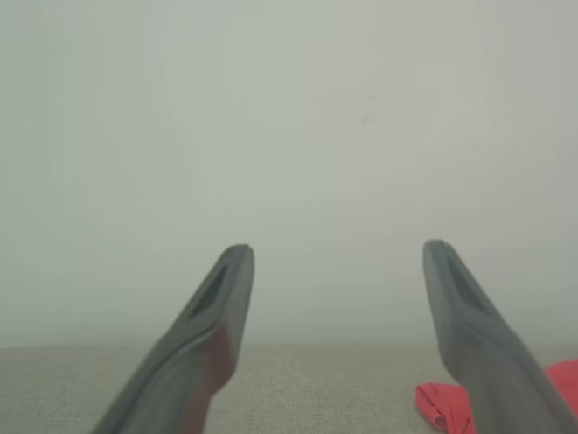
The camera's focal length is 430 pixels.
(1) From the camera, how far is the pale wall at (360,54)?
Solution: about 55.5 cm
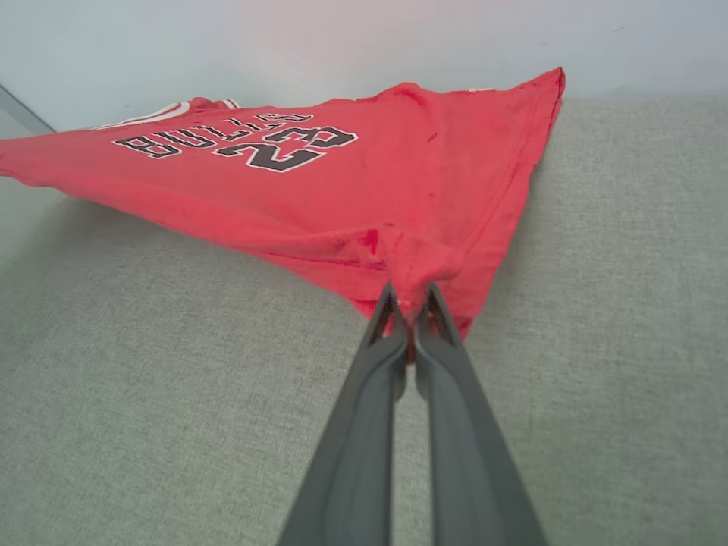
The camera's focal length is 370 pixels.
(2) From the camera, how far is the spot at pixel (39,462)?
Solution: about 22.3 cm
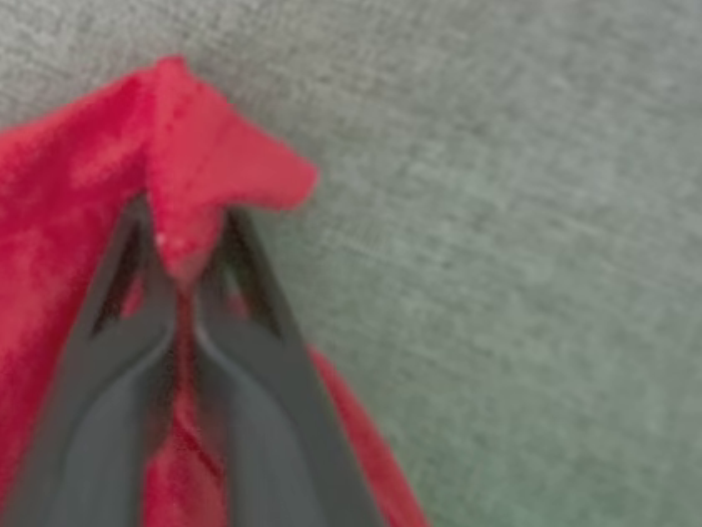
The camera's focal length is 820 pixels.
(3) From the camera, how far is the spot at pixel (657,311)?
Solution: about 10.8 cm
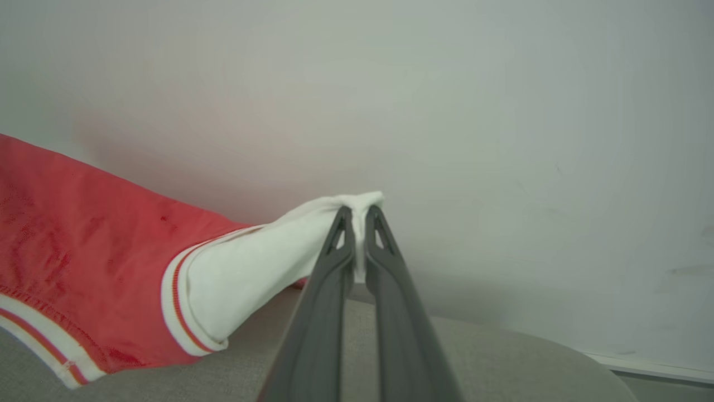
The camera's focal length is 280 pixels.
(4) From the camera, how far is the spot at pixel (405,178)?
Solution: about 29.7 cm
